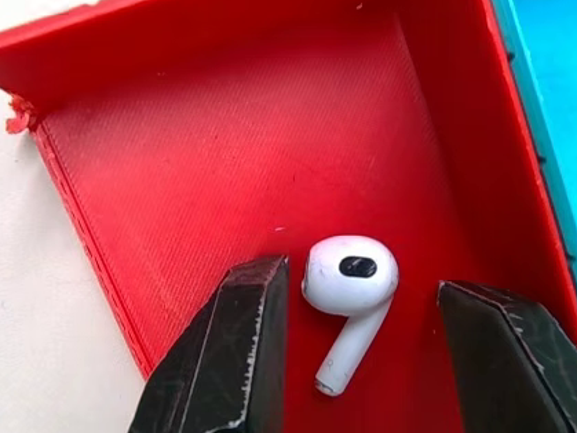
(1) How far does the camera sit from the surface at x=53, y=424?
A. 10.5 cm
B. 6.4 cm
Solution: A
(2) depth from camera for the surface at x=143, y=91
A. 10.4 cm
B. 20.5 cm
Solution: A
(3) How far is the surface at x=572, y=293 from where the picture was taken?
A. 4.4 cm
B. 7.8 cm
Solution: B
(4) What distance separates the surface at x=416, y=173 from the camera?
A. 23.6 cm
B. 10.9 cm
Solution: B
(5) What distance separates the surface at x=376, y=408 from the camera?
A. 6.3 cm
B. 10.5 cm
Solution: B
